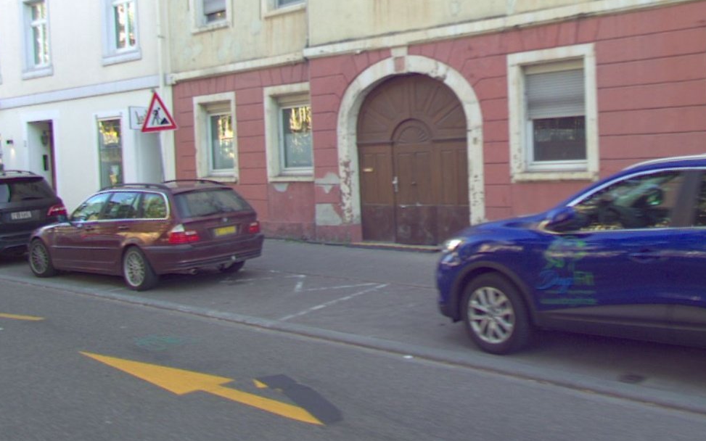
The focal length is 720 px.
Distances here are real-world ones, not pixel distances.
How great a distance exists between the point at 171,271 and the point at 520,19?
6.06m

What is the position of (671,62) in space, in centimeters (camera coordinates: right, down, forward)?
(418, -201, 903)

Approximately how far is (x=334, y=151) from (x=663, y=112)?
20.1ft

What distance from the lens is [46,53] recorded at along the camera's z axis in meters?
21.1

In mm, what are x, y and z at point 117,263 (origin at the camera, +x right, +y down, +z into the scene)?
(-3307, 574, 10705)

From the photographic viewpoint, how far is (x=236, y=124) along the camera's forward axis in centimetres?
1559

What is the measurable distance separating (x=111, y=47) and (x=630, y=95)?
13.7 m

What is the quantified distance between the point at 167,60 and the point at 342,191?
638cm

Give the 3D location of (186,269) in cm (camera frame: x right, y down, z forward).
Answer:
(-218, 61, 990)

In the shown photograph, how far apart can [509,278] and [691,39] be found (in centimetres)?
501

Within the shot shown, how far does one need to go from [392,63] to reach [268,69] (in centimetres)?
343

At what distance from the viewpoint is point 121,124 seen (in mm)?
18483

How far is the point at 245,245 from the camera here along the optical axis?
34.6 feet

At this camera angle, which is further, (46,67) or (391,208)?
(46,67)

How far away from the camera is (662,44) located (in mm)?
9100

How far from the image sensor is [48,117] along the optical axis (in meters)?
20.5

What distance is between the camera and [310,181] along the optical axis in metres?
14.2

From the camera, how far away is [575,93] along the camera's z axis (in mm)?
10253

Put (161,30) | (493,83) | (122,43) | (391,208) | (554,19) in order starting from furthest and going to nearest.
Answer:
(122,43)
(161,30)
(391,208)
(493,83)
(554,19)

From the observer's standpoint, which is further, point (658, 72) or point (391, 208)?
point (391, 208)

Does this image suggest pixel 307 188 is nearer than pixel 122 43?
Yes

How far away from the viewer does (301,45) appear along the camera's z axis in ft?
46.0

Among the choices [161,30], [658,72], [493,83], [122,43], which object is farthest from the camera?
[122,43]
